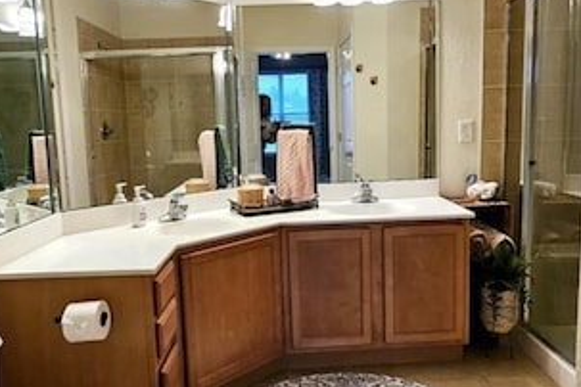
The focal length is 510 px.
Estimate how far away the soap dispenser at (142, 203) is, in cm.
227.8
